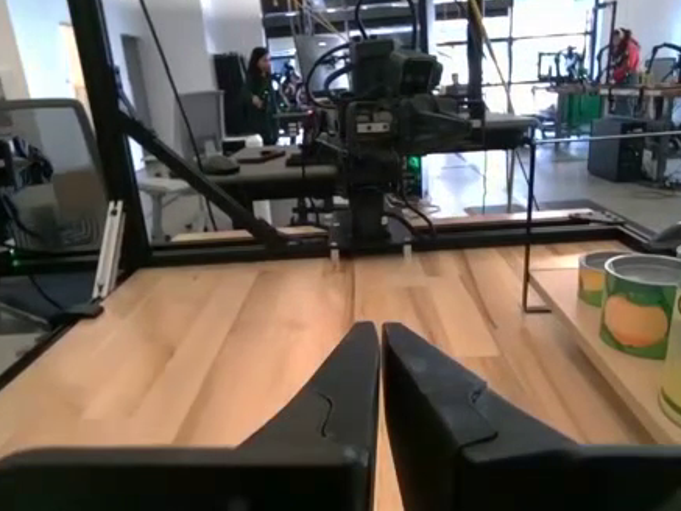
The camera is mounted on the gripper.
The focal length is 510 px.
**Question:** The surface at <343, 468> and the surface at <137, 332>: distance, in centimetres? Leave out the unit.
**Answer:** 59.0

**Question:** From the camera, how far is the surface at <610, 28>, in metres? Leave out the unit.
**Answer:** 4.103

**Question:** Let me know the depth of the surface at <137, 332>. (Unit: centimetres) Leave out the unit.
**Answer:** 57.5

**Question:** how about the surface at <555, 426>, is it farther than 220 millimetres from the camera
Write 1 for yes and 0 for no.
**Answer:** 1

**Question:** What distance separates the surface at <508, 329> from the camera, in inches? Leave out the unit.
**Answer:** 20.5

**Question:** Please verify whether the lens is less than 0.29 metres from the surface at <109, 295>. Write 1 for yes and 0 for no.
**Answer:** 0

